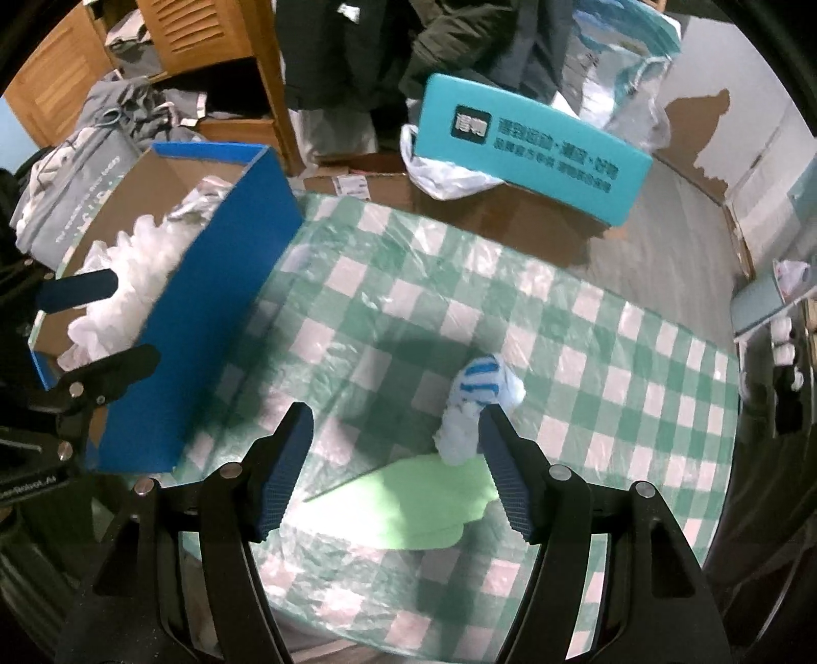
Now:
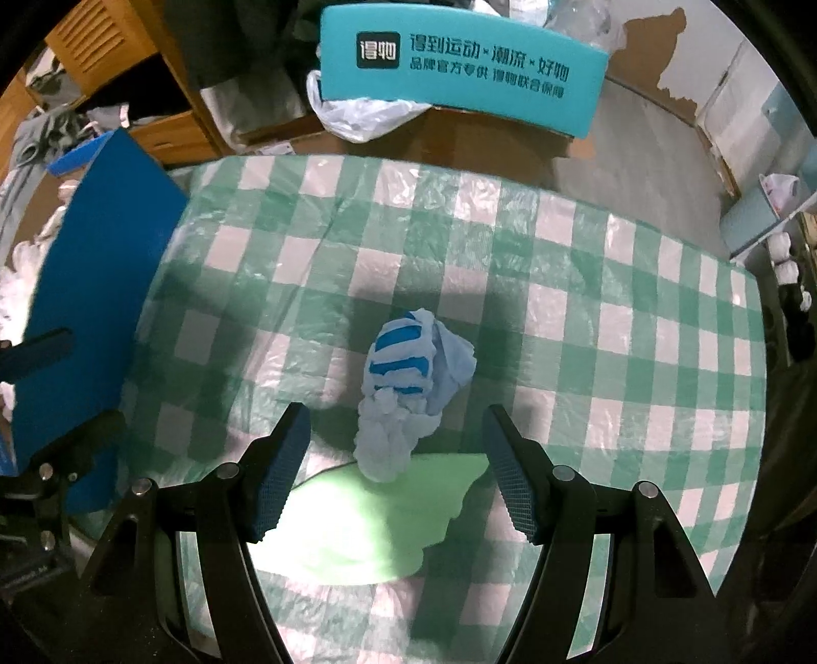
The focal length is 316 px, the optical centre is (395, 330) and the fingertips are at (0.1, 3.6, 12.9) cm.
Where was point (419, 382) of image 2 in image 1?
[492, 400]
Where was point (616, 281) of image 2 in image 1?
[623, 351]
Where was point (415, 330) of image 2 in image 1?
[494, 366]
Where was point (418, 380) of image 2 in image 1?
[492, 399]
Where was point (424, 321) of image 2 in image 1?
[499, 361]
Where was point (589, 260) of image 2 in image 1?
[605, 334]
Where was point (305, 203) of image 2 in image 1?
[413, 255]
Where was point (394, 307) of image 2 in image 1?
[471, 348]
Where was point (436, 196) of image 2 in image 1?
[510, 272]
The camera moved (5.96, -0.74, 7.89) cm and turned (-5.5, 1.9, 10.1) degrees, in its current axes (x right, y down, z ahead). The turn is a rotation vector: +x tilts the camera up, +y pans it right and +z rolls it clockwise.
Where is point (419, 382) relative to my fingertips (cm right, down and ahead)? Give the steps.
Match in image 1: (492, 400)
Lens distortion: too large to triangulate
Depth by eye ≈ 15.2 cm
Right of the camera = (x - centre x) · depth / focal length = (419 - 395) · 15.2 / 316 = 1.2 cm
Down from the camera = (y - centre y) · depth / focal length = (382 - 330) · 15.2 / 316 = 2.5 cm
Offset = (right, down, depth) - fingertips = (1.2, 2.5, 15.2) - (0.1, 3.6, 12.9) = (1.1, -1.1, 2.3) cm
Between the fingers? no
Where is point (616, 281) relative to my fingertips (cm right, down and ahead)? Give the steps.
Match in image 1: (623, 351)
Lens distortion: too large to triangulate
Depth by eye ≈ 19.6 cm
Right of the camera ≈ 16.9 cm
Down from the camera ≈ -3.8 cm
Offset = (right, down, depth) - fingertips = (16.9, -3.8, 19.6) - (0.1, 3.6, 12.9) = (16.8, -7.4, 6.7) cm
Between the fingers? no
